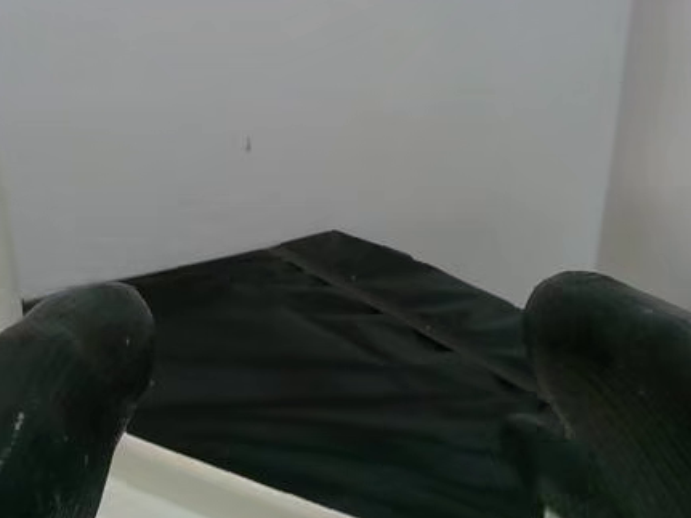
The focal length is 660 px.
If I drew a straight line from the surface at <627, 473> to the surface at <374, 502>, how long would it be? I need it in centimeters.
27 centimeters
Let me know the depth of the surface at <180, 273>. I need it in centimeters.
55 centimeters
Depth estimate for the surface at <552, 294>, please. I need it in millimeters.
99 millimeters
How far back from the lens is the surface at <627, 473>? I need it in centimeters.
8 centimeters
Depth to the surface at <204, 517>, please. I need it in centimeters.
29 centimeters
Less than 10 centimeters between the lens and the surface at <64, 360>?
yes
